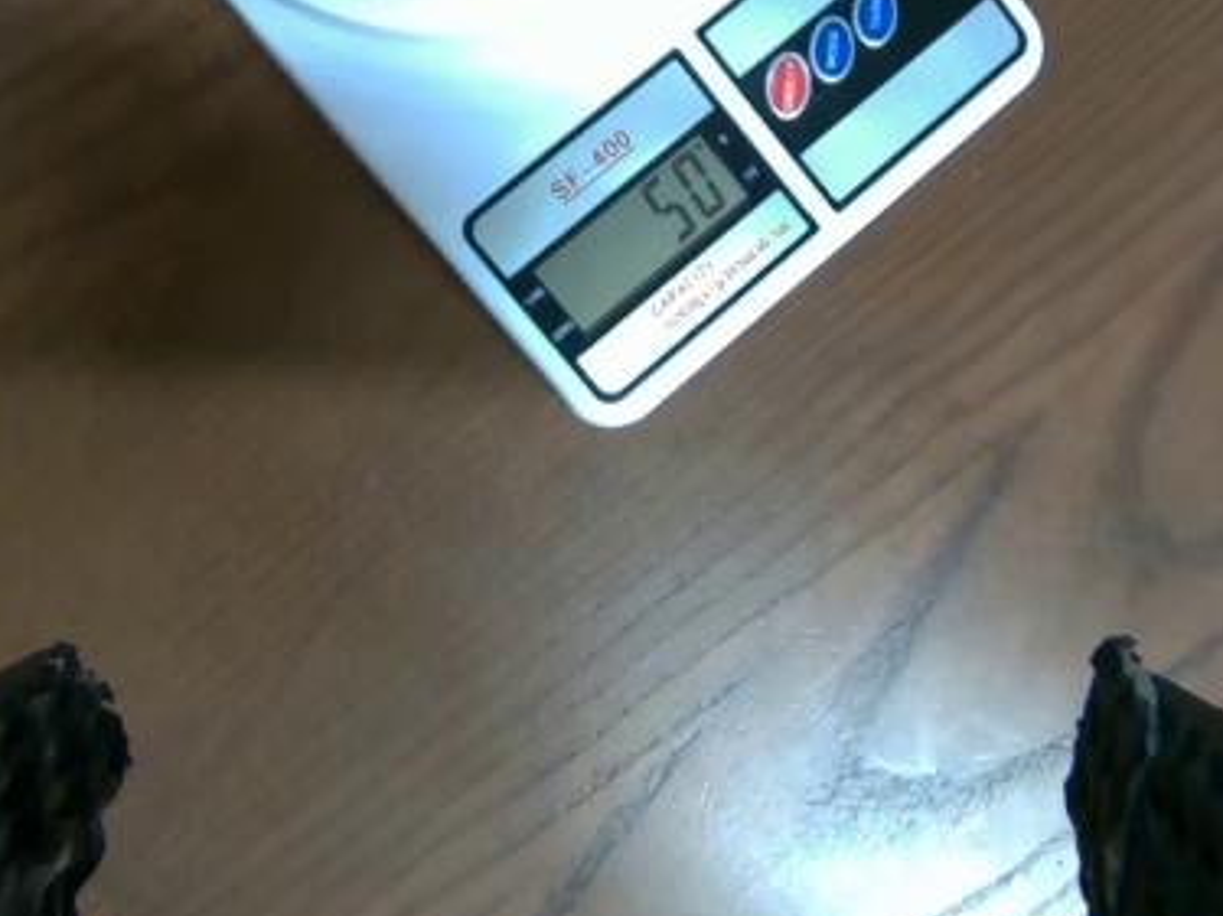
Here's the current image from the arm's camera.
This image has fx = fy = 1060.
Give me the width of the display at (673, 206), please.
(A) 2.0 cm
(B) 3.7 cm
A
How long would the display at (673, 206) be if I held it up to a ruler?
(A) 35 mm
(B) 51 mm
B
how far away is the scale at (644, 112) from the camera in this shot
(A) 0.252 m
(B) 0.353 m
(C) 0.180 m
A
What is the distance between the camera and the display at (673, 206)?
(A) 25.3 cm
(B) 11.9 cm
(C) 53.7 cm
A
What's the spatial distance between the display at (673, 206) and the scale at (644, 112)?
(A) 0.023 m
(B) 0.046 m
A
